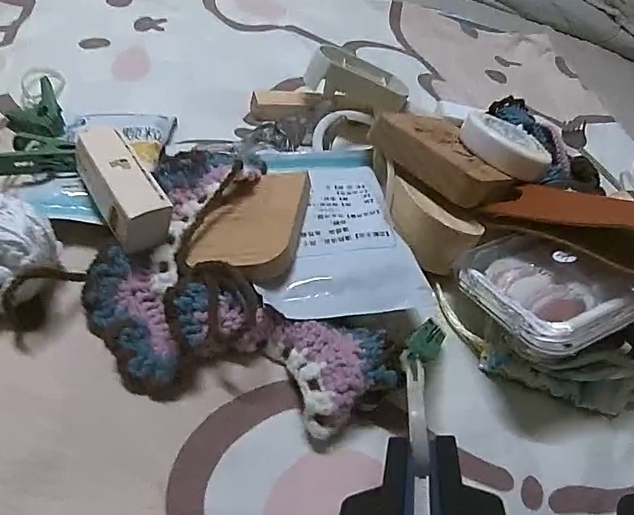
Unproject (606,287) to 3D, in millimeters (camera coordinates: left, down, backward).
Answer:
(-107, 9, -161)

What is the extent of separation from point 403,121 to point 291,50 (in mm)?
173

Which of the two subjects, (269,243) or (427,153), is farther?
(427,153)

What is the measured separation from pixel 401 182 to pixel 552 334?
0.326 ft

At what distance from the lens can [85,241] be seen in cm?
18.9

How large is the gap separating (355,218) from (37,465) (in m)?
0.150

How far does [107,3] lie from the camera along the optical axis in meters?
0.356

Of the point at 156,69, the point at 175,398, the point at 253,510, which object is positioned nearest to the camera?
the point at 253,510

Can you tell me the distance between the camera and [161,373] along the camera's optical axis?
14.9 centimetres

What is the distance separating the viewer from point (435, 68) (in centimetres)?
42.3

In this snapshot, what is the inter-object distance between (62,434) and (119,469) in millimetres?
22

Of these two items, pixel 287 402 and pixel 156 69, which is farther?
pixel 156 69

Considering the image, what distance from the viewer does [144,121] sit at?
0.241 metres

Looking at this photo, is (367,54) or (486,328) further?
(367,54)

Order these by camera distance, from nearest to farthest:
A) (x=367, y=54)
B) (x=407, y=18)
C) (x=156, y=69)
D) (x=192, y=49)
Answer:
(x=156, y=69), (x=192, y=49), (x=367, y=54), (x=407, y=18)

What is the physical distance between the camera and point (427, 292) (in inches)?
7.21

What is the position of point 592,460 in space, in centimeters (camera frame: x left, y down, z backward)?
(-11.2, 8.3, -16.6)

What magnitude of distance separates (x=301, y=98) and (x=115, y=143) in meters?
0.140

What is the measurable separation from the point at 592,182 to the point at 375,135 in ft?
0.480

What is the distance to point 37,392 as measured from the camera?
14.0 centimetres

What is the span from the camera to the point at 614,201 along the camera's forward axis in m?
0.180

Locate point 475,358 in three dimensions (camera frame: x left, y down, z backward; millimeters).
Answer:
(-66, 42, -193)

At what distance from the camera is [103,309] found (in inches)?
6.38
